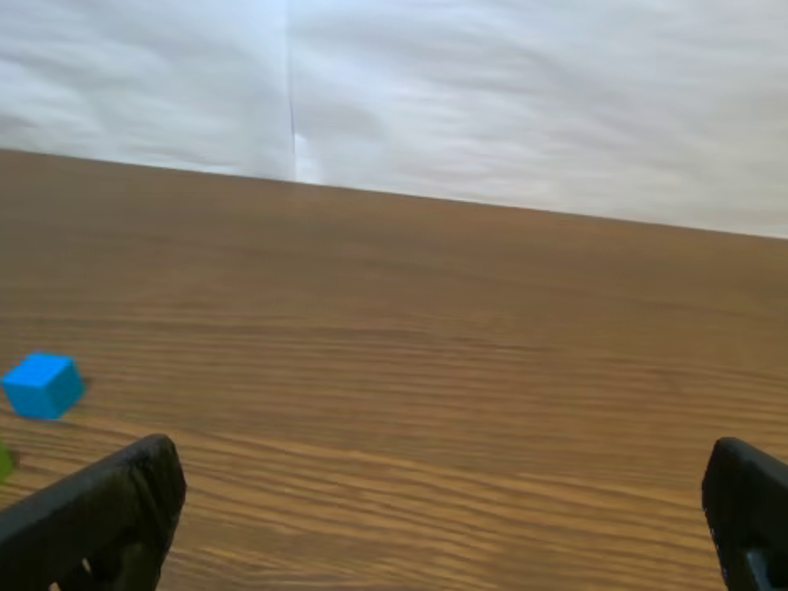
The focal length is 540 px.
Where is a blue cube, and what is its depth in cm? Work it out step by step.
Location: (40, 383)
Opposite edges: (23, 361), (65, 410)
Span in the image = sqrt((65 - 23)^2 + (410 - 361)^2) = 65 px
Actual span: about 3.7 cm
Distance from the camera = focal length * actual span / span in the image = 540 * 3.7 / 65 = 30.7 cm
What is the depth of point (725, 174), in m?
0.591
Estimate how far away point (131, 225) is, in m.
0.525
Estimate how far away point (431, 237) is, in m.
0.553
